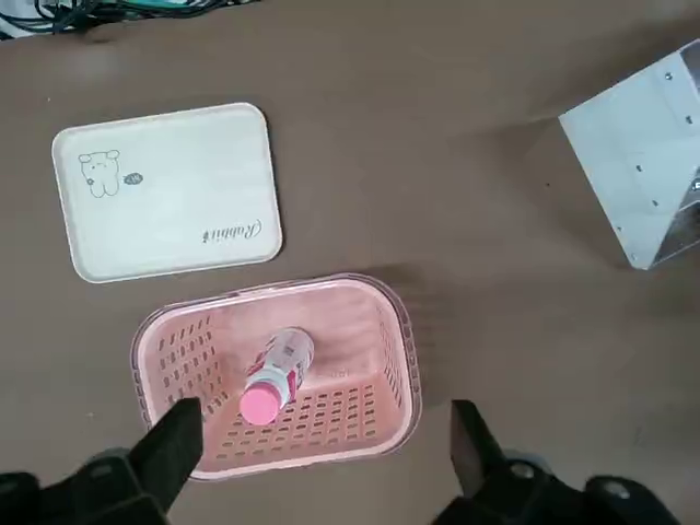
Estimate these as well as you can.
For the pink basket, the width is 20.0 centimetres.
The actual length of the pink basket is close to 29.7 centimetres.
The pink basket lies at roughly 61.3 centimetres from the camera.
